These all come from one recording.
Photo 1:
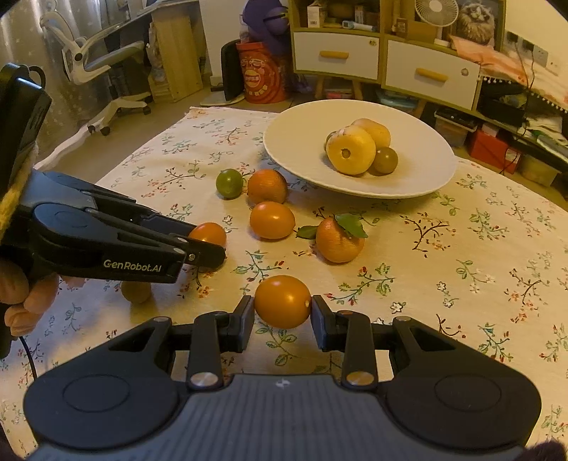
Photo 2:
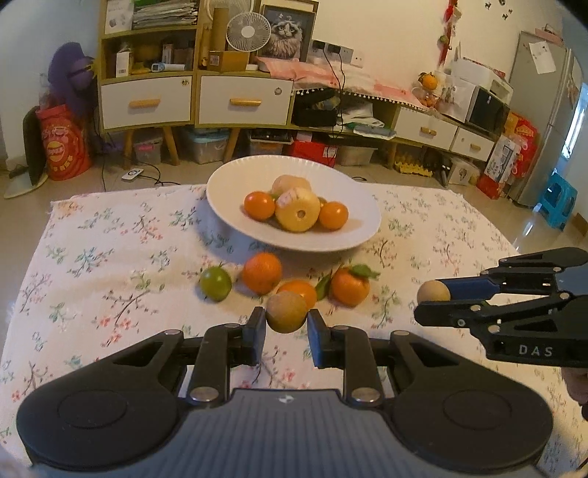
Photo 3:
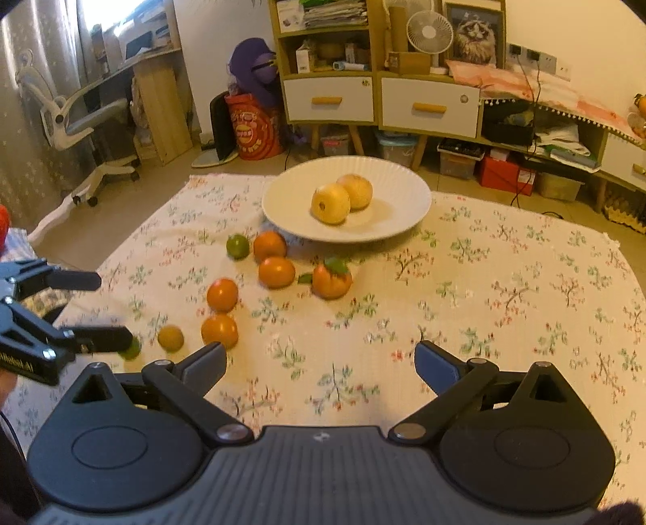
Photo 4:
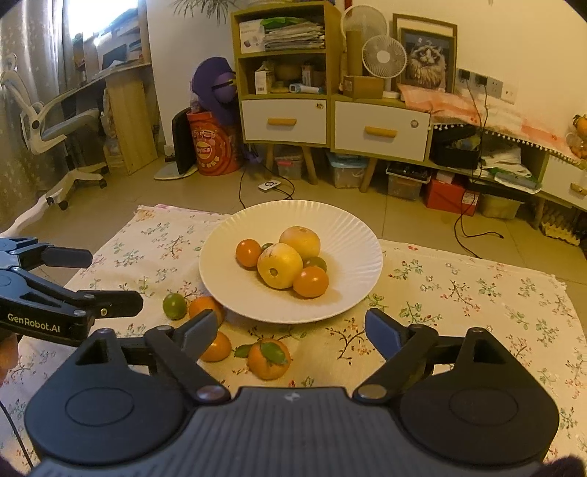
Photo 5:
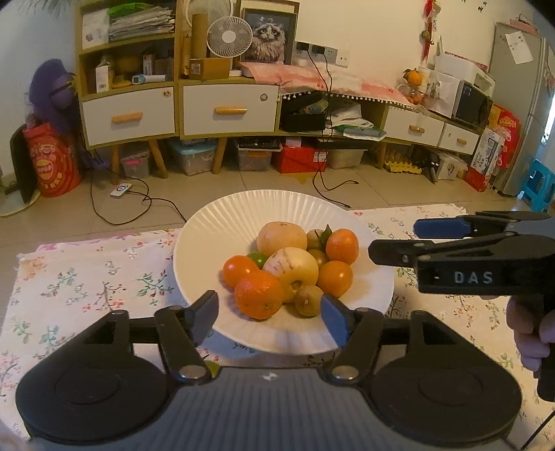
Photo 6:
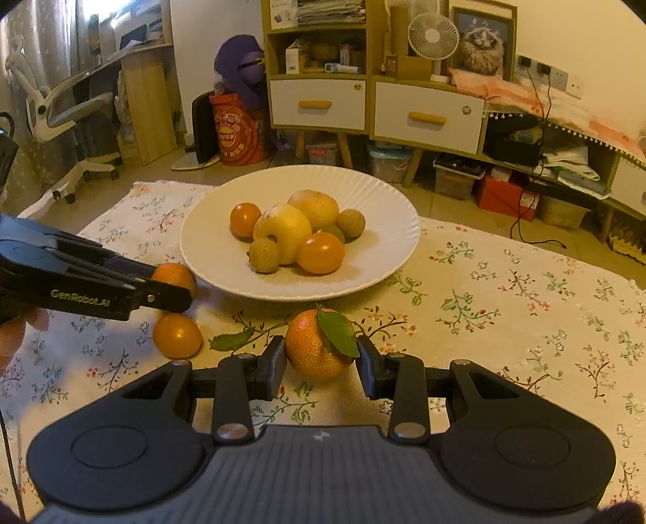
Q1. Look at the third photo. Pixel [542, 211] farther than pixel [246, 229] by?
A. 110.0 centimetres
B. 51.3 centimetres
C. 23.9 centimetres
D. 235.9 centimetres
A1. B

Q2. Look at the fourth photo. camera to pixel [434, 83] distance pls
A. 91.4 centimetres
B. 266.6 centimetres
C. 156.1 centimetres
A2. A

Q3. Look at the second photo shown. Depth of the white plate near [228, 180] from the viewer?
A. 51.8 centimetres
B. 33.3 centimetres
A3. B

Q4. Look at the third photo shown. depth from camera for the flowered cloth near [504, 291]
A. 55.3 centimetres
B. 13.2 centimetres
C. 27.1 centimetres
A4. C

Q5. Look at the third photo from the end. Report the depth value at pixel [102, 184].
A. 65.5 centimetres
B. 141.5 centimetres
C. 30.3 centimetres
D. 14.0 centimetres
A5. B

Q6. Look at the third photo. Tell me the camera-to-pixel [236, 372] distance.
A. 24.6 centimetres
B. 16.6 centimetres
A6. A

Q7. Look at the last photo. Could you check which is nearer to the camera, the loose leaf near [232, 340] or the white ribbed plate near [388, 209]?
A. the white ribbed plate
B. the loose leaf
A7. B

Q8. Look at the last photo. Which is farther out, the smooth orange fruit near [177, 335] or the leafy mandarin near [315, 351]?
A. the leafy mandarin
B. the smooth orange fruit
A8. B

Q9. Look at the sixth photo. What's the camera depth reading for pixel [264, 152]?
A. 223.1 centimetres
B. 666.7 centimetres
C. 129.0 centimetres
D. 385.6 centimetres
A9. C

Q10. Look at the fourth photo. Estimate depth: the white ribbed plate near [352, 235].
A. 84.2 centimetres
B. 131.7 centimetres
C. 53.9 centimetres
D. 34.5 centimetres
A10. D

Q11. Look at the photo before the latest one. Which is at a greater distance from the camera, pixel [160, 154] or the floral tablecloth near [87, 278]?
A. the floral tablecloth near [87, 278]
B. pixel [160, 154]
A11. B

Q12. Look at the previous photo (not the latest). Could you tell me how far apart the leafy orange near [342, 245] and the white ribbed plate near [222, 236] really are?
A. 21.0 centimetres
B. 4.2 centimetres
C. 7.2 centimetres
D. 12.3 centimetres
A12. D

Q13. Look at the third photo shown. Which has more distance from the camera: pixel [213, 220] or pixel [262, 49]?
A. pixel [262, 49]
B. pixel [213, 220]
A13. A

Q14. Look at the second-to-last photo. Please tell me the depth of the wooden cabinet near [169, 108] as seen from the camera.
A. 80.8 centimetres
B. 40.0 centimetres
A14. A

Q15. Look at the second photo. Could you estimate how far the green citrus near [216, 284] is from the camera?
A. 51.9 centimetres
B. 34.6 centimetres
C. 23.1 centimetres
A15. C

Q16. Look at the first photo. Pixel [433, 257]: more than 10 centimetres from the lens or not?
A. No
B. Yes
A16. B

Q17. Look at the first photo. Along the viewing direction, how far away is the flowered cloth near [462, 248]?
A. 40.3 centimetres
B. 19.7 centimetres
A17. B

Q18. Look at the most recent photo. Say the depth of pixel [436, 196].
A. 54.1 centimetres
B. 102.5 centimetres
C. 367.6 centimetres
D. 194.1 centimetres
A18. B

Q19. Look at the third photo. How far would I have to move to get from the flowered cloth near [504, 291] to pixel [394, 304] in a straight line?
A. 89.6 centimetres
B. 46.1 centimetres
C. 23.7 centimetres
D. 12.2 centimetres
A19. D

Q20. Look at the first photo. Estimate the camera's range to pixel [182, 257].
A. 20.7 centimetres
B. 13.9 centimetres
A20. B

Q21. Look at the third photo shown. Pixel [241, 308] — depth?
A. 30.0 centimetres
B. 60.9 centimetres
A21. A

